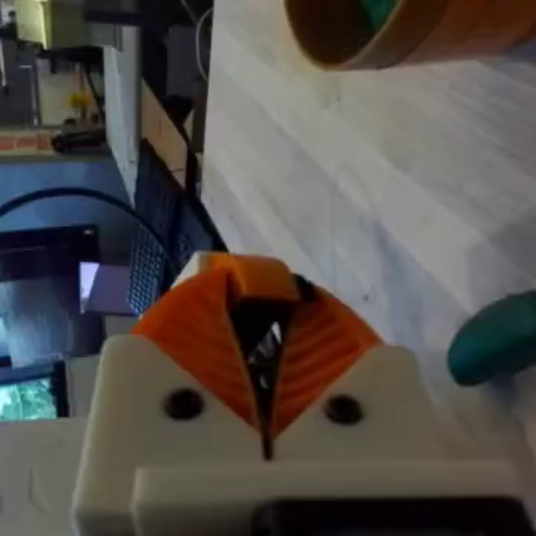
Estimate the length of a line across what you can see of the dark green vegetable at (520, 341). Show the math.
Physical span ≈ 3.4 cm
Opposite edges: (500, 300), (533, 365)
Span in pixels = √((533 − 500)² + (365 − 300)²) = 73 px
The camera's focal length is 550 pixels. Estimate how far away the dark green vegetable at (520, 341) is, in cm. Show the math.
Distance = focal length × physical span ÷ span in pixels = 550 × 3.4 ÷ 73 = 25.6 cm
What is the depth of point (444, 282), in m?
0.34
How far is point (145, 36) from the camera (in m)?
1.99
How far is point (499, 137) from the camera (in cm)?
28.6
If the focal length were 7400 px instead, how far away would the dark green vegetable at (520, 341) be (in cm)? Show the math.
Distance = focal length × physical span ÷ span in pixels = 7400 × 3.4 ÷ 73 = 344.7 cm
